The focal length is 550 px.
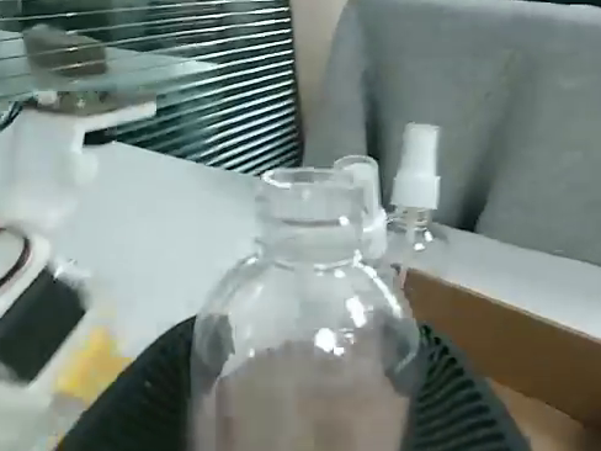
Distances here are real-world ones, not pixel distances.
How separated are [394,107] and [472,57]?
0.088 metres

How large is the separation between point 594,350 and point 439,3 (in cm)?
29.7

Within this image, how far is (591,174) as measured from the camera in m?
0.440

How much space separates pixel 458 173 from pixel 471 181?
0.046 ft

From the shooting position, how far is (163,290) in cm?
45.5

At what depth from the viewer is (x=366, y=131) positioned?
54.6 centimetres

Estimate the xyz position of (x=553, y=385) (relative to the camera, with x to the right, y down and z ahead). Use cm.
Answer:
(14.7, 9.3, 31.6)

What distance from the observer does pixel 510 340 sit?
0.319 m

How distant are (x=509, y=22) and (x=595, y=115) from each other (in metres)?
0.095

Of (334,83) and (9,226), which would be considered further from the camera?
(334,83)

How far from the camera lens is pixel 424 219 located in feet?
1.014

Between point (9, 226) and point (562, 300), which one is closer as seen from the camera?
point (9, 226)

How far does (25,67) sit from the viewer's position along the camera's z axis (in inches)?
31.78

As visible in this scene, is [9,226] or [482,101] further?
[482,101]

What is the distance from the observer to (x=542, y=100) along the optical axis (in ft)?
1.407

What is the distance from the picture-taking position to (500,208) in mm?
502

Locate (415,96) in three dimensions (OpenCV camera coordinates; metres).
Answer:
(0.102, -0.114, 0.492)
